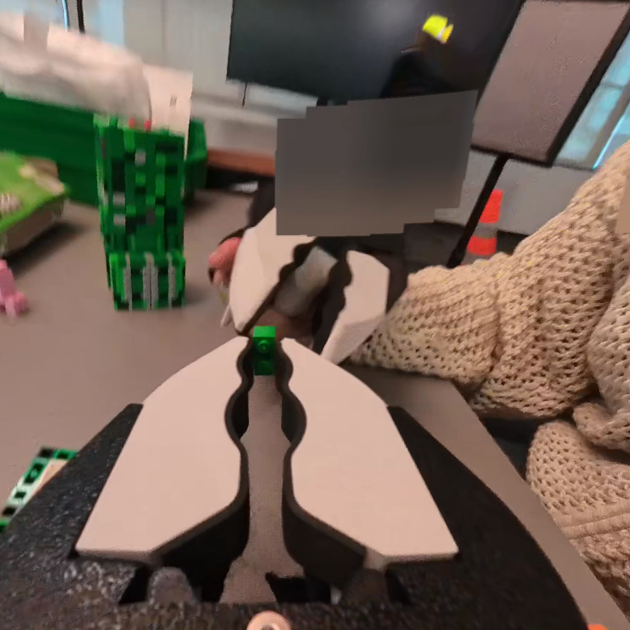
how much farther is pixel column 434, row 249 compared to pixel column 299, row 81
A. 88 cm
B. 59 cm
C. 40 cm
A

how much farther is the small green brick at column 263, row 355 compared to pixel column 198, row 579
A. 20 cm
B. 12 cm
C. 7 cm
C

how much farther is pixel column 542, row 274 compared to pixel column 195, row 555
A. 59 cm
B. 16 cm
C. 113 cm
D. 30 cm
D

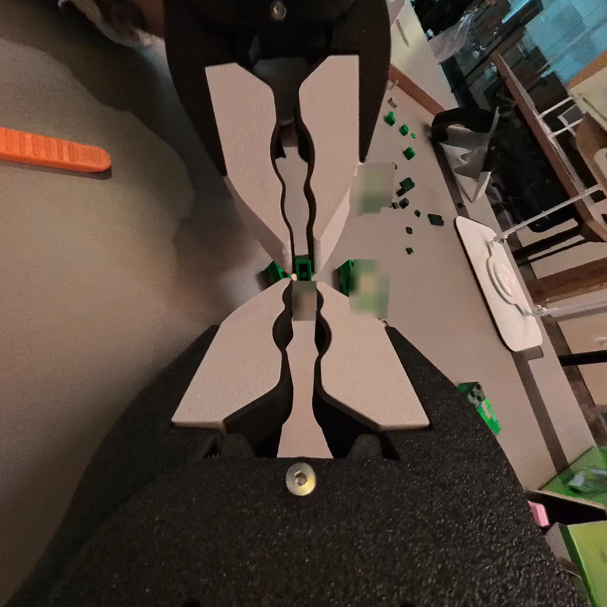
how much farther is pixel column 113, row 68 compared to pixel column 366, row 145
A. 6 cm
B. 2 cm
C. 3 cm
A

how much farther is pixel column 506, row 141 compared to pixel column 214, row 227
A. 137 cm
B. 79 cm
A

